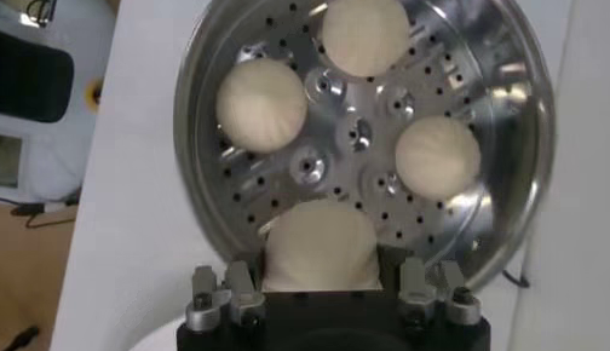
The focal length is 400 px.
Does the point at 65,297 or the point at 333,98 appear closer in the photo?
the point at 333,98

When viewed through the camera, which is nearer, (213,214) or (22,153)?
(213,214)

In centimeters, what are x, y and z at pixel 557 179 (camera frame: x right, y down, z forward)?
(35.3, 0.6, 54.8)

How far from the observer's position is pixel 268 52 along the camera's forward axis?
0.35 m

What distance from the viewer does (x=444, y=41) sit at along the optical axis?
372 mm

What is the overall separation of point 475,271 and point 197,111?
257 mm

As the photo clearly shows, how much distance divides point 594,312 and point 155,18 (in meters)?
0.72

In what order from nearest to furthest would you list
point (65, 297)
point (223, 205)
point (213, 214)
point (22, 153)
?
point (213, 214) → point (223, 205) → point (65, 297) → point (22, 153)

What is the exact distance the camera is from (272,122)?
315 millimetres

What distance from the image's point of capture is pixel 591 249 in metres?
0.56

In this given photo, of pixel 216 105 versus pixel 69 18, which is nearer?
pixel 216 105

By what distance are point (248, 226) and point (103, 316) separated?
0.860 feet

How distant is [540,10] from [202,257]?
21.96 inches

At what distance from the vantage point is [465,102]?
1.216 ft

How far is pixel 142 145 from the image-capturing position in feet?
1.59

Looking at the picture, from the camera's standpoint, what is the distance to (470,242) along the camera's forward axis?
1.146 ft

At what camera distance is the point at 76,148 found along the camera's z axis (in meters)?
0.94

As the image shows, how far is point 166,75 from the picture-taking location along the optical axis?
1.599ft

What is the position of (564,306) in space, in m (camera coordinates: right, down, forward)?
(0.370, 0.187, 0.559)

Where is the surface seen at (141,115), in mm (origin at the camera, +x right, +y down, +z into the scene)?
(-198, -73, 484)

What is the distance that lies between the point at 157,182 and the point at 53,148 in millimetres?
613

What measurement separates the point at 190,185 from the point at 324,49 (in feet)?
0.56

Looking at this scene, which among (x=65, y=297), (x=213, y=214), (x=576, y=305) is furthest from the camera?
(x=576, y=305)
